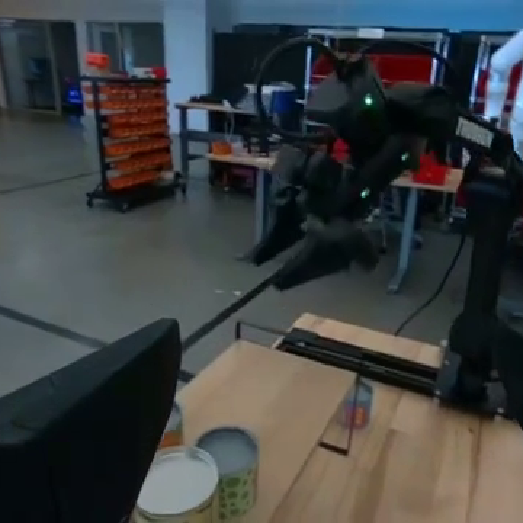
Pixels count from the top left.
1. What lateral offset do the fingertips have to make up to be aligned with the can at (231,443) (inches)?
left by 3.3 inches
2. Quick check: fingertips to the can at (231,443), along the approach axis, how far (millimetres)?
276 millimetres
